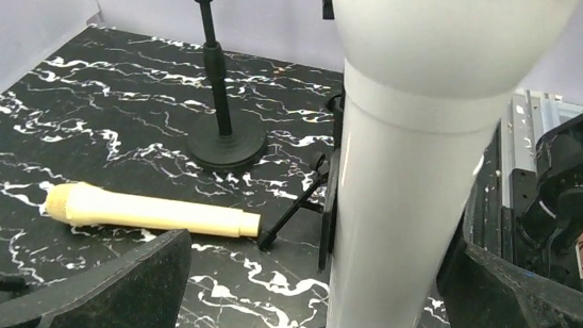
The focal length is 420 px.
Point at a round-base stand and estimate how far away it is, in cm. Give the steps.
Position in the image: (220, 153)
Edge pixels: (188, 146), (266, 138)
Span in pixels = √((266 - 188)² + (146 - 138)²) = 78 px
Actual span ≈ 10.2 cm
Distance = focal length · actual span / span in pixels = 420 · 10.2 / 78 = 54.9 cm
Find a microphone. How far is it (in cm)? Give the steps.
Position in the image: (73, 202)
Edge pixels: (46, 201), (259, 217)
Span in pixels = √((259 - 46)² + (217 - 201)²) = 214 px
Actual span ≈ 23.1 cm
Distance = focal length · actual span / span in pixels = 420 · 23.1 / 214 = 45.3 cm
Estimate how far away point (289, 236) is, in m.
0.479
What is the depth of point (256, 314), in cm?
41.7
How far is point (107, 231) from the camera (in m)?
0.472
